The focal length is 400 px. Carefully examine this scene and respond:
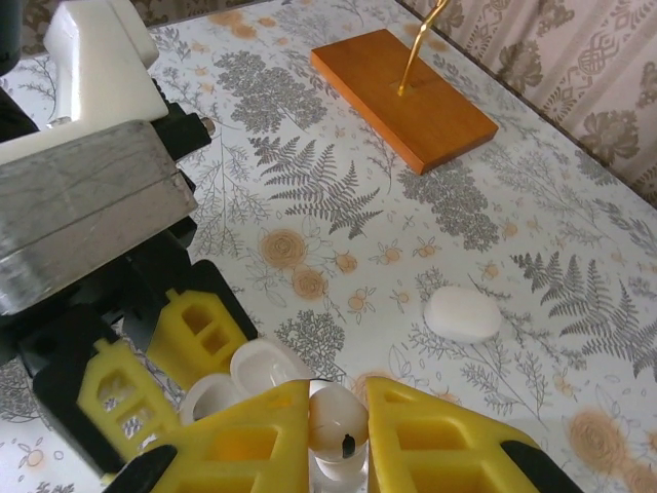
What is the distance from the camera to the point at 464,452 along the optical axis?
0.199 ft

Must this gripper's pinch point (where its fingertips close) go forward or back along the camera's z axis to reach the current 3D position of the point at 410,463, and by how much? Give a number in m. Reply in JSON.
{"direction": "back", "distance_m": 0.035}

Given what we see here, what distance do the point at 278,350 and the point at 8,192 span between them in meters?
0.087

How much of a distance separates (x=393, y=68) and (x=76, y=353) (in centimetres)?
47.3

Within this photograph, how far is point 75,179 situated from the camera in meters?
0.073

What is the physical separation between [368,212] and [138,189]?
0.320 m

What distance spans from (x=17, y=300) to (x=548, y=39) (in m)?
0.575

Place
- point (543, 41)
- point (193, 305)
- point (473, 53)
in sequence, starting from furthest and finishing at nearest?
point (473, 53)
point (543, 41)
point (193, 305)

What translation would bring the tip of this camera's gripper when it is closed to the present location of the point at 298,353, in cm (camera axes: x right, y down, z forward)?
(-2.7, 4.8, 21.7)

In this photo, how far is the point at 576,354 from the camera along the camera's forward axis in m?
0.340

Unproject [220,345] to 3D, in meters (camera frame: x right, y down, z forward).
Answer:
(-0.041, 0.037, 0.148)

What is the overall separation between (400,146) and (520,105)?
20.5 centimetres

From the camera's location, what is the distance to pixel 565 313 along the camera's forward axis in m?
0.360

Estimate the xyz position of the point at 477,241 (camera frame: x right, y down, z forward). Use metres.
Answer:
(0.142, -0.004, 0.389)

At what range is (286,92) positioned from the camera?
467mm

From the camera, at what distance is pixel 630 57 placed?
41.9 cm

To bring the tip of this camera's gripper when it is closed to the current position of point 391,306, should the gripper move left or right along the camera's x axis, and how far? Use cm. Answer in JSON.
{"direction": "right", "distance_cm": 5.0}

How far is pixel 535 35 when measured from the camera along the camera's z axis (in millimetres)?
485

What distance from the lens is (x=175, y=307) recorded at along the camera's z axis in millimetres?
138

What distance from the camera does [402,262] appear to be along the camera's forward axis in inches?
14.41

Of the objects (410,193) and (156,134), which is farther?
(410,193)

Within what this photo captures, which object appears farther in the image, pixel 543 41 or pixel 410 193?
pixel 543 41

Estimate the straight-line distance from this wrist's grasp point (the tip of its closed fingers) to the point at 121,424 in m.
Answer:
0.073

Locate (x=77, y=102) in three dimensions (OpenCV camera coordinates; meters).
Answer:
(-0.054, -0.031, 0.085)

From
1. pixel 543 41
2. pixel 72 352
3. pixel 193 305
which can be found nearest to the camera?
pixel 72 352

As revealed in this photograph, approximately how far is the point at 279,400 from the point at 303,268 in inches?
10.63

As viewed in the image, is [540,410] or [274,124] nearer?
[540,410]
